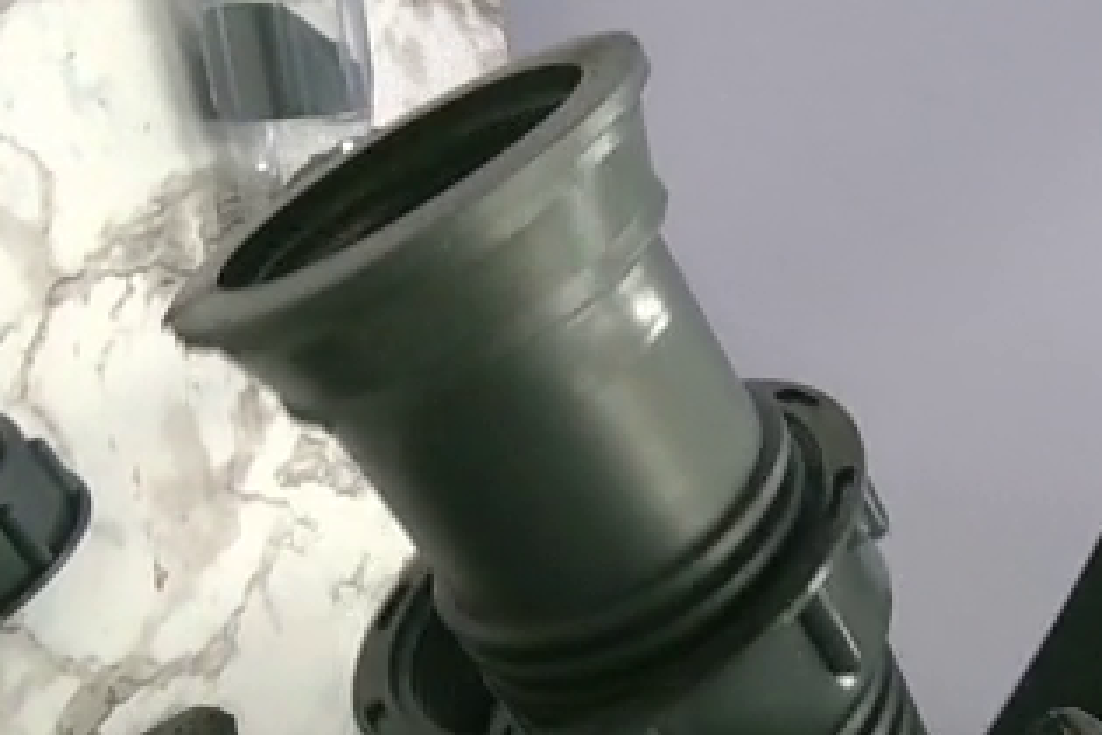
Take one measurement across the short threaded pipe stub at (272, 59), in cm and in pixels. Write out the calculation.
Actual size ≈ 6.0 cm
Endpoints: (186, 69), (367, 48)
Size in the image = √((367 - 186)² + (69 - 48)²) = 182 px
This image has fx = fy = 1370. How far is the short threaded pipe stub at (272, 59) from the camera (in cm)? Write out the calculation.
Distance = focal length × actual size / size in the image = 1370 × 6.0 / 182 = 45.2 cm
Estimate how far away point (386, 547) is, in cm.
57.0
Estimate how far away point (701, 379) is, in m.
0.146
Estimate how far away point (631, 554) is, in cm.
14.5
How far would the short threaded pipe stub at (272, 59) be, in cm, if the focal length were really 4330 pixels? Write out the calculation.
Distance = focal length × actual size / size in the image = 4330 × 6.0 / 182 = 142.7 cm
